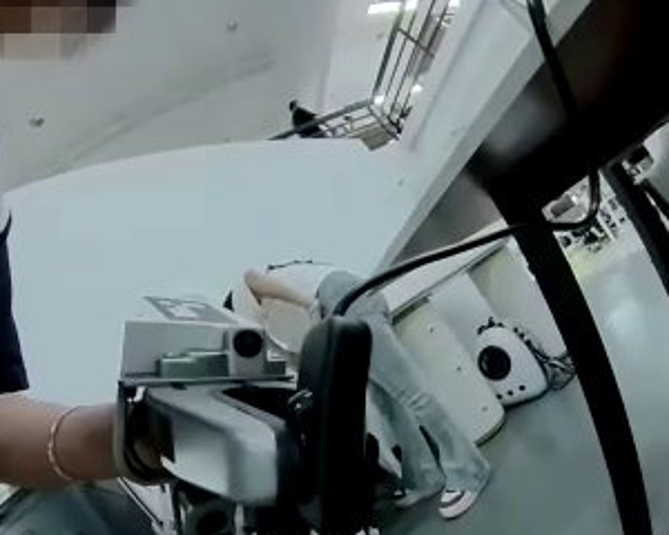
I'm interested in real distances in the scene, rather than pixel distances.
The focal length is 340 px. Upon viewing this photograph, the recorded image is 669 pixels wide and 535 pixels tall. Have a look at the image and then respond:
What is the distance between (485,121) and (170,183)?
2461 millimetres

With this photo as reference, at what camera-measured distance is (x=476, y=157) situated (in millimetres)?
273

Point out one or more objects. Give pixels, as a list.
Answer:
- worktop (650,7)

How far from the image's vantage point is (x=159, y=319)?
179 mm

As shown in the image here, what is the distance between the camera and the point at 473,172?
1.004 ft

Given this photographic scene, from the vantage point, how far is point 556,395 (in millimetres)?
1319

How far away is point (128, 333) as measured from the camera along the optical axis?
0.164 meters

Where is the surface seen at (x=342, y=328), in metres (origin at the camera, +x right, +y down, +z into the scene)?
(0.002, 0.018, 0.097)

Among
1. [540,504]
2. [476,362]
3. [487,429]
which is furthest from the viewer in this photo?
[476,362]

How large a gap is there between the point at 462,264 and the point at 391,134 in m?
4.090

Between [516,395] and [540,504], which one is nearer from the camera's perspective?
[540,504]

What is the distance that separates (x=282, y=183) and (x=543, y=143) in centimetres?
224.0

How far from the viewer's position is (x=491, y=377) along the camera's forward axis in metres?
1.536

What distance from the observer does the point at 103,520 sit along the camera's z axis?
909 millimetres

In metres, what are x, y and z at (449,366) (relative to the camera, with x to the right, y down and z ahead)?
(0.518, 0.423, 1.415)

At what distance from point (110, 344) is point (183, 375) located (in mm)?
2076

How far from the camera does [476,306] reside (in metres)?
1.855

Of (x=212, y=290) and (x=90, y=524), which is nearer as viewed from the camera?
(x=90, y=524)
